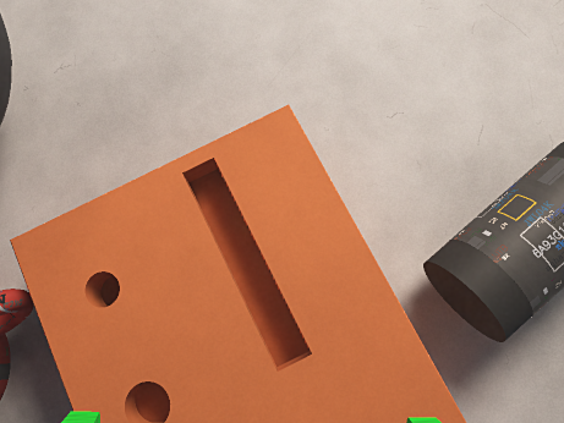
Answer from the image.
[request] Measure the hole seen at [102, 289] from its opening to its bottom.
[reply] 0.021 m
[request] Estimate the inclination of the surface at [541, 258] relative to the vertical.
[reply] 81°
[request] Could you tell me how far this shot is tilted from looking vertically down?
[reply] 11°
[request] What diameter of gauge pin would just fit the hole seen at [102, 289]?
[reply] 0.014 m
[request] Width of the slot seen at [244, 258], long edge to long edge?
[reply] 0.015 m
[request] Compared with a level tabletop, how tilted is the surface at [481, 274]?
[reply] 18°
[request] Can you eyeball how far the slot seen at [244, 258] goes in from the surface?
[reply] 0.018 m
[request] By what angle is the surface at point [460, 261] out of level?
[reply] 44°
